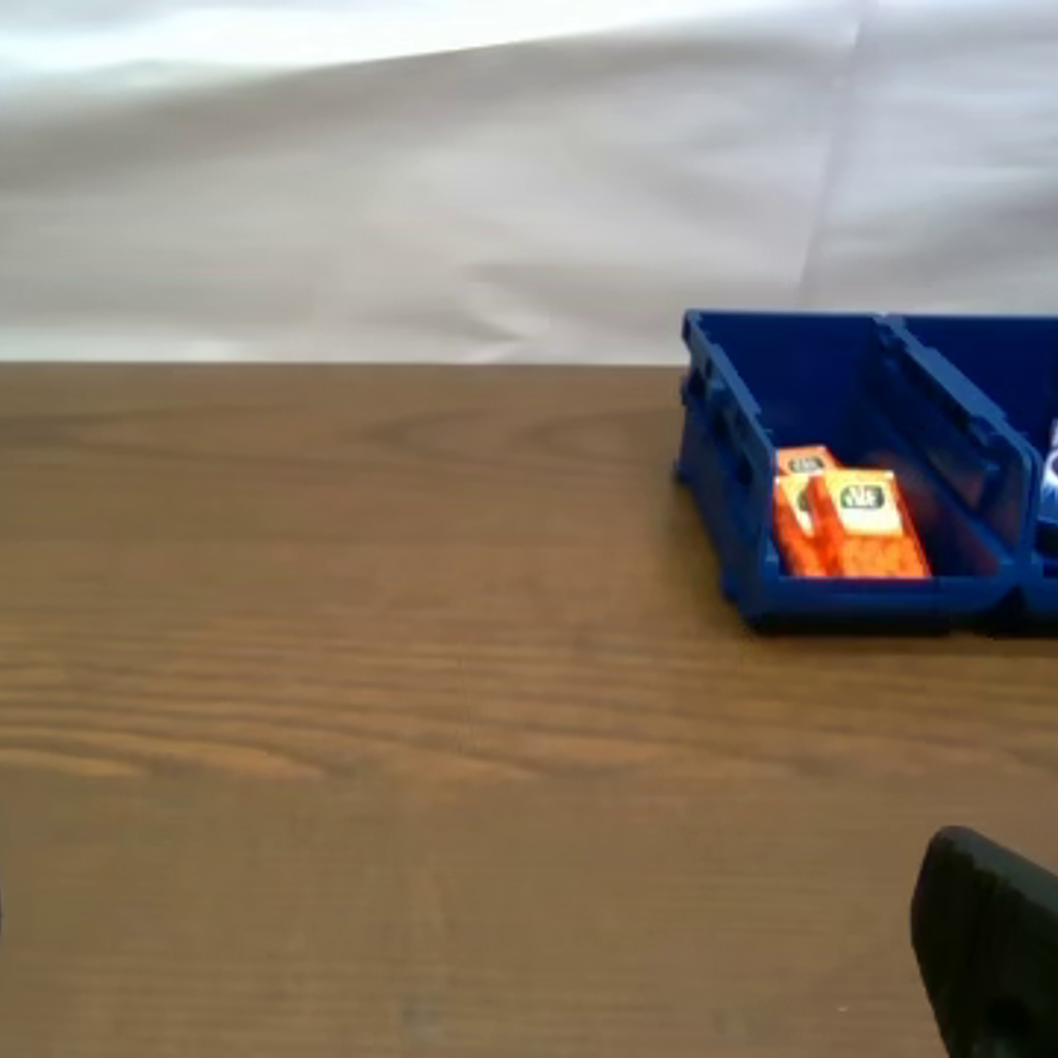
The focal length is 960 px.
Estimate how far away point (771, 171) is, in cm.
53.0
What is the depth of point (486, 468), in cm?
50.0
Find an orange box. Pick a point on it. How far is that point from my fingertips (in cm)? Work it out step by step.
Where the fingertips would meet: pixel (437, 884), depth ≈ 9.6 cm
Orange box: pixel (862, 524), depth ≈ 38.3 cm
Forward = object depth − fingertip depth = 38.3 − 9.6 = 28.7 cm
Right of the fingertips ≈ 17.2 cm
Down from the fingertips ≈ -3.9 cm
Total distance = √(forward² + right² + down²) = √(28.7² + 17.2² + (-3.9)²) = 33.7 cm
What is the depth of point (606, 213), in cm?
54.3
